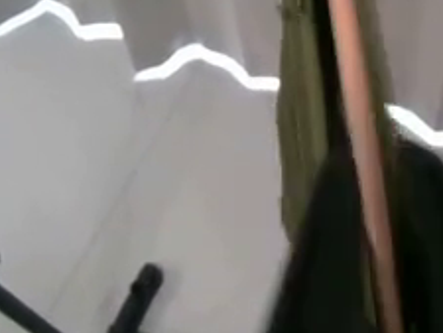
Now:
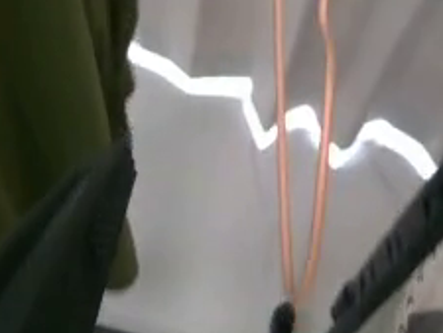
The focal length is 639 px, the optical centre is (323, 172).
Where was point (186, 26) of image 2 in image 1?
[432, 82]
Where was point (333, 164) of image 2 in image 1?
out of view
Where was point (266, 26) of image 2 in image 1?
out of view
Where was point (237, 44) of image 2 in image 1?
out of view
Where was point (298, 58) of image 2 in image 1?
out of view
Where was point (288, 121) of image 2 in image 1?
out of view
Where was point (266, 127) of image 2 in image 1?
out of view
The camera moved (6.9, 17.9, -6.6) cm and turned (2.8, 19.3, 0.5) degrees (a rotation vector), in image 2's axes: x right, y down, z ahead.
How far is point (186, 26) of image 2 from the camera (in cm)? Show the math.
In image 1: (432, 82)
Lens distortion: small
With the camera's turn undone = (432, 82) rotated by (-2.8, -19.3, -0.5) degrees = (214, 114)
Parallax in y = 114 - 26 = 88 px
Pixels from centre = 114 - 172 = -58 px
Depth = (focal length * move down - pixels from centre * move ahead) / parallax = (639 * 17.9 - (-58) * (-6.6)) / 88 = (11438.1 - 382.8) / 88 = 11055.3 / 88 = 125.6 cm
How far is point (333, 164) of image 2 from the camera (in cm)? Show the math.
In image 1: out of view, so can't triangulate
Estimated depth ≈ 135.8 cm
